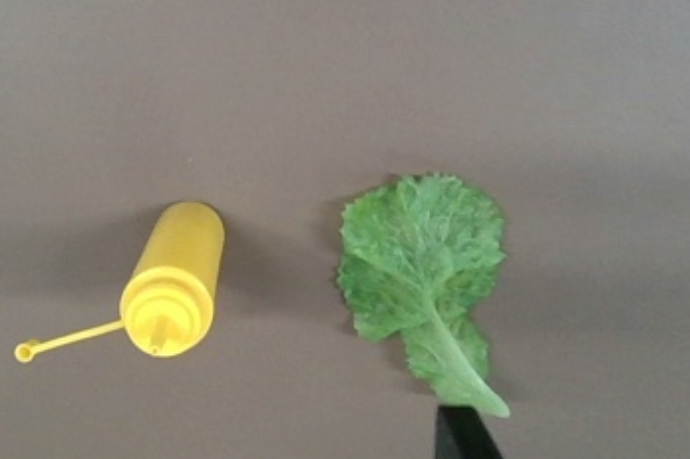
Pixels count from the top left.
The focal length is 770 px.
In the camera image, which way does the gripper travel when it goes straight from the leaf over to the yellow squeeze bottle at (168, 299): left or right?
=> left
If the image were flipped top-to-bottom, would the leaf lie to the right or left of the yellow squeeze bottle at (168, 299)?
=> right
